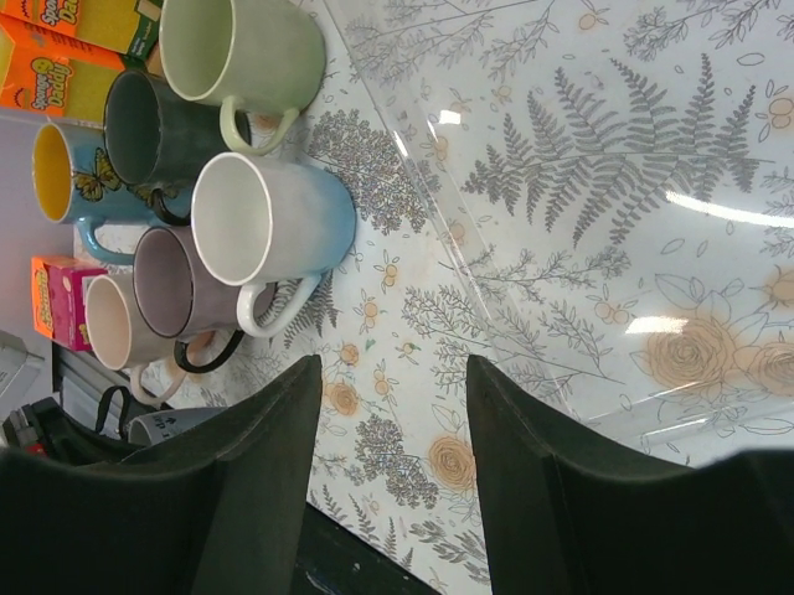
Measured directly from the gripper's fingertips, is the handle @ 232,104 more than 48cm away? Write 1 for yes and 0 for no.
0

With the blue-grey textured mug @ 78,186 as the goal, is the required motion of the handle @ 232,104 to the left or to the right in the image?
left

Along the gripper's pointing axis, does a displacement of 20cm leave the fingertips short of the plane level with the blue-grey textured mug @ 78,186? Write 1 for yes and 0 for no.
1

